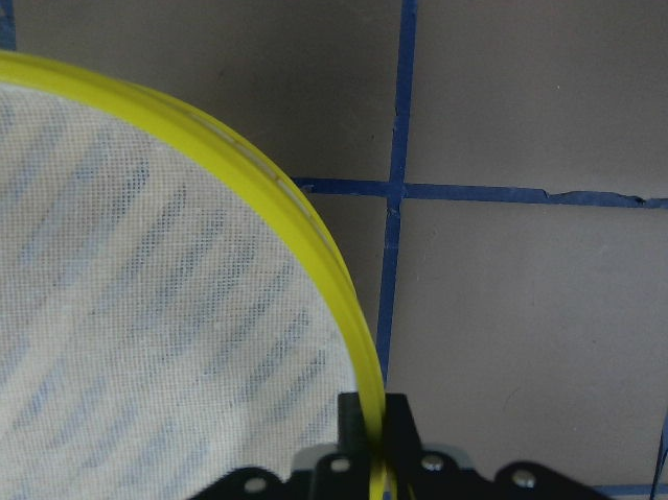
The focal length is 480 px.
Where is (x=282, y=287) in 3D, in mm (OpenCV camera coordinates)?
(-17, 12, 157)

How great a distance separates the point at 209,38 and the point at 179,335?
0.198 meters

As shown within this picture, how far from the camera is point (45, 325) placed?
0.166 metres

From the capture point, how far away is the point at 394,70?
0.984ft

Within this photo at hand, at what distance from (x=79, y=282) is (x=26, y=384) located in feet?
0.140

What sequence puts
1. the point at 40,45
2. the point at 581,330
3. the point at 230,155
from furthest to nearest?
the point at 581,330 → the point at 40,45 → the point at 230,155

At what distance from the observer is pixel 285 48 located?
29.2cm

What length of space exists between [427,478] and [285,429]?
0.072 meters

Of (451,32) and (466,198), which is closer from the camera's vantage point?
(451,32)

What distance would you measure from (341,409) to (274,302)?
0.131 feet

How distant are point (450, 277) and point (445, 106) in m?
0.114

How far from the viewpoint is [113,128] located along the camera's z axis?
0.144 m

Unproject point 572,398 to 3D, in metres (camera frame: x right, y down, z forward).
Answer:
(0.181, 0.113, 0.366)

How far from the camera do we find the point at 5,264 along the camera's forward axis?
0.520ft

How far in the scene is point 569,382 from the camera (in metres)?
0.362

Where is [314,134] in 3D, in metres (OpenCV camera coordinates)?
(-0.013, -0.074, 0.306)

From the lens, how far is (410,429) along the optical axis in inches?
5.24

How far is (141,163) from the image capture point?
15.0 centimetres

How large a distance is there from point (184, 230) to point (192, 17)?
18.6 centimetres

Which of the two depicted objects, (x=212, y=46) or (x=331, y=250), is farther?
(x=212, y=46)

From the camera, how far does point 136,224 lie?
15.8cm

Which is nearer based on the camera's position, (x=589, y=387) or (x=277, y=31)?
(x=277, y=31)

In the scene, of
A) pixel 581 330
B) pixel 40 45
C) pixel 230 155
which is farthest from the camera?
pixel 581 330
